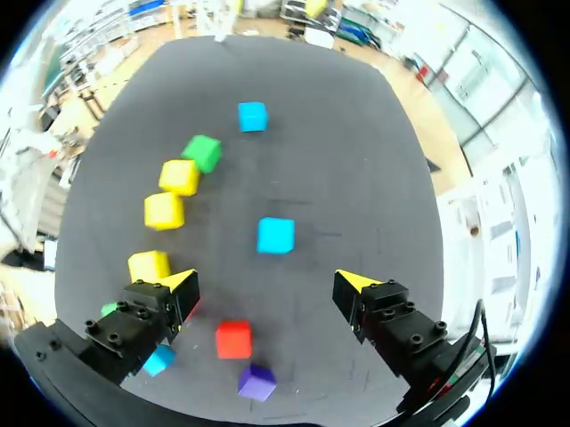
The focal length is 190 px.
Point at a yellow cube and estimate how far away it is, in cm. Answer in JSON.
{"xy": [163, 206], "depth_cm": 16.7}
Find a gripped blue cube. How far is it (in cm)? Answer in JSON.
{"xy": [276, 231], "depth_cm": 17.7}
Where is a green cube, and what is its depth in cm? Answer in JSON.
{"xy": [202, 149], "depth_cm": 19.5}
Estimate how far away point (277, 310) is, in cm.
18.0
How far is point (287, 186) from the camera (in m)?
0.23
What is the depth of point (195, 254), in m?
0.19
